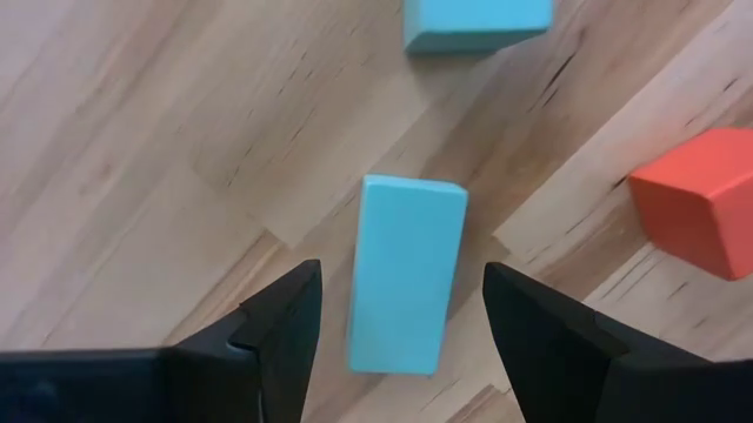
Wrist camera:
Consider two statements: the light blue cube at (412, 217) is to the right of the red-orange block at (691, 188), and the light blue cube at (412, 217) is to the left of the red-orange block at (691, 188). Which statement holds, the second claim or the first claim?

The second claim.

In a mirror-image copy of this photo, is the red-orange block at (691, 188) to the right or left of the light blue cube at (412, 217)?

Left.

